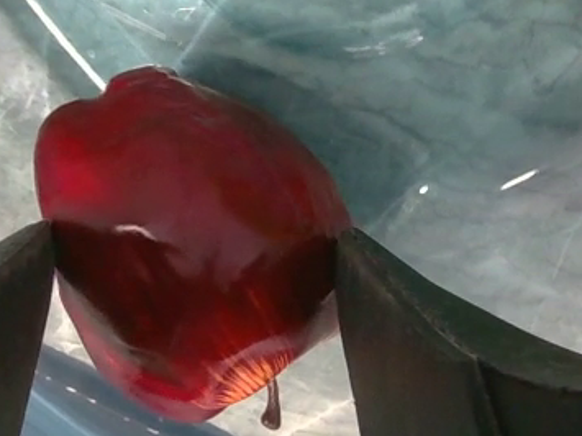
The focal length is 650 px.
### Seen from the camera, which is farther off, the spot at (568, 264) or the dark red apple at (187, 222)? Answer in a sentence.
When the spot at (568, 264) and the dark red apple at (187, 222) are compared by camera distance, the farther is the spot at (568, 264).

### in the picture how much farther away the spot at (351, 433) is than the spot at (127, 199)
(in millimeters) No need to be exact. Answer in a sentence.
The spot at (351, 433) is farther from the camera than the spot at (127, 199) by 123mm.

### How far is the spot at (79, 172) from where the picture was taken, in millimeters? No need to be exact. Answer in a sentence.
The depth of the spot at (79, 172) is 141mm.

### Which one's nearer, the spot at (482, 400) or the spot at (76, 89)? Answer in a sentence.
The nearer to the camera, of the spot at (482, 400) and the spot at (76, 89), is the spot at (482, 400).

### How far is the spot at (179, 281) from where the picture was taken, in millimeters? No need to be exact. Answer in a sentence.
The camera is separated from the spot at (179, 281) by 135mm.

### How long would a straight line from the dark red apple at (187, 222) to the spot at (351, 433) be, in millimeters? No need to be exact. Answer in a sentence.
The distance of the dark red apple at (187, 222) from the spot at (351, 433) is about 155mm.

